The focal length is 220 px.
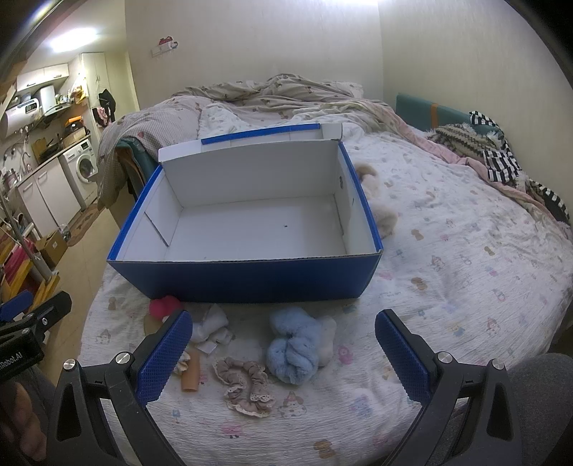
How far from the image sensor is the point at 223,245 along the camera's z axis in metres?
0.375

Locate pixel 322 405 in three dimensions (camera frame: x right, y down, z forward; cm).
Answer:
(4.1, 17.0, 19.2)

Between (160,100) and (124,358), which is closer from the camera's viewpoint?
(124,358)

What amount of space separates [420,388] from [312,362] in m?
0.167

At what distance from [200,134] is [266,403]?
101.1cm

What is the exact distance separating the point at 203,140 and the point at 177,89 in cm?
134.2

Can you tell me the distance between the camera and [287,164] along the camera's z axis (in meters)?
0.372

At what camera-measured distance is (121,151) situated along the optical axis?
49.4 centimetres

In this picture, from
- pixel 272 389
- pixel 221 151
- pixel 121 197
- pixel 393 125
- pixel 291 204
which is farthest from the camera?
pixel 393 125

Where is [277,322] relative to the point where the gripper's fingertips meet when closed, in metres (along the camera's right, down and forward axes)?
(-0.009, 0.046, 0.109)

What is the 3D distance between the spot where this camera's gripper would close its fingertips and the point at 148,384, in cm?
8.8

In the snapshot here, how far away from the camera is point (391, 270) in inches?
12.80

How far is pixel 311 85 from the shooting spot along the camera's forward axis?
1.201 m

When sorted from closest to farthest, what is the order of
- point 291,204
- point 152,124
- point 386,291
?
point 386,291 < point 291,204 < point 152,124

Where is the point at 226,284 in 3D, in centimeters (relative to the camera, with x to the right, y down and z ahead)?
(-6.9, 4.2, 25.1)

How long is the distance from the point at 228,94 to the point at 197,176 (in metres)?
1.356

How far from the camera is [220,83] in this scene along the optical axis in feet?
4.209

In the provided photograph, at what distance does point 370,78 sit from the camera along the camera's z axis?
1.350 meters

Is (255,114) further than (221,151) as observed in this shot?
Yes

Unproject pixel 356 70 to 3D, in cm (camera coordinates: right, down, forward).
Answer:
(59.2, -146.7, 130.3)

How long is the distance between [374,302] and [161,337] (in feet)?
0.904

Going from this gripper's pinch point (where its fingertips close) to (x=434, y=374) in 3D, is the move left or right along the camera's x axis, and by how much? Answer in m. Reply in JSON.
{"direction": "right", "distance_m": 0.051}

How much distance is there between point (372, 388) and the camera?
0.650ft

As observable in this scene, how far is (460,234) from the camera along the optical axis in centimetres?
35.4

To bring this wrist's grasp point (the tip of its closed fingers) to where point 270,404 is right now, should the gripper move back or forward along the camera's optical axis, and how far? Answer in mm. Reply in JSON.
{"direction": "forward", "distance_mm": 60}

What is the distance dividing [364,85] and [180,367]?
81.98 inches

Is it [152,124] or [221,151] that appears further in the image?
[152,124]
